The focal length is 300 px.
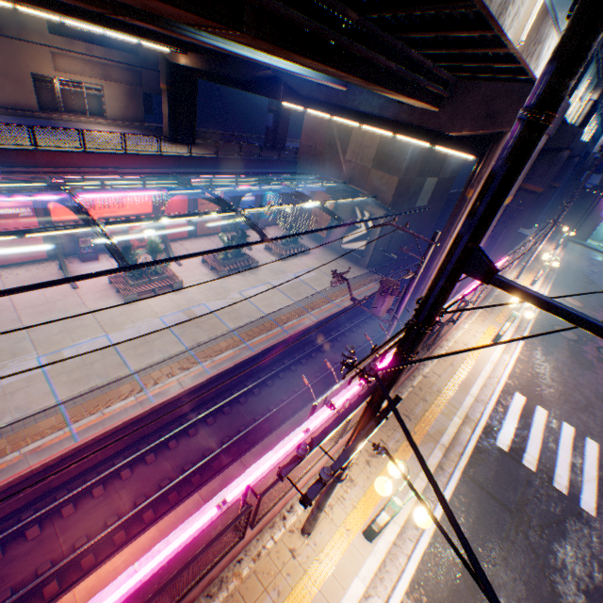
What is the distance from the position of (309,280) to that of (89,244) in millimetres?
16828

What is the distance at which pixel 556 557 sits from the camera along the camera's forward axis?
6840 millimetres

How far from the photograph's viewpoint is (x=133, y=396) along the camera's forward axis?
46.6 feet

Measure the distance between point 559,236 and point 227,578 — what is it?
45.7 meters

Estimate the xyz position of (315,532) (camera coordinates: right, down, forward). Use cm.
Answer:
(27, 465, 606)

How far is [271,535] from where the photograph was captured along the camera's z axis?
231 inches

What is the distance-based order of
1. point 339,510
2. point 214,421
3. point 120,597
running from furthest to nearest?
point 214,421
point 339,510
point 120,597

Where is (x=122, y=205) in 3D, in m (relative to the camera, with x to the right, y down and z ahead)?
(-13.33, -7.10, 22.39)

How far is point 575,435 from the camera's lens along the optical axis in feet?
33.0

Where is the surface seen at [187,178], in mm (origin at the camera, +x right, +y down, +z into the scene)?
(-7926, -8513, 20875)

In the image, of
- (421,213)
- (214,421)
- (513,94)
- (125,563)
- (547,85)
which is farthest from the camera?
(421,213)

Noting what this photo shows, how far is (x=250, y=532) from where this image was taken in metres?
5.28

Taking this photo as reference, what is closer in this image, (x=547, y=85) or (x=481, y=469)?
(x=547, y=85)

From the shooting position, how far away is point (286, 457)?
6156mm

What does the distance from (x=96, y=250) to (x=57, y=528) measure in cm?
1746

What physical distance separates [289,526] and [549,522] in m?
6.60

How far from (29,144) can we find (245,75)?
1617 centimetres

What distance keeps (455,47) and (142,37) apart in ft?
60.1

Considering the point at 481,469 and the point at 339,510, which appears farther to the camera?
the point at 481,469

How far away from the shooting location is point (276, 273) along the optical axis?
26.5 meters

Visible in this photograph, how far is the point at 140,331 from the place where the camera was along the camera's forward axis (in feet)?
57.8

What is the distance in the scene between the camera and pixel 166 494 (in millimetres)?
12352
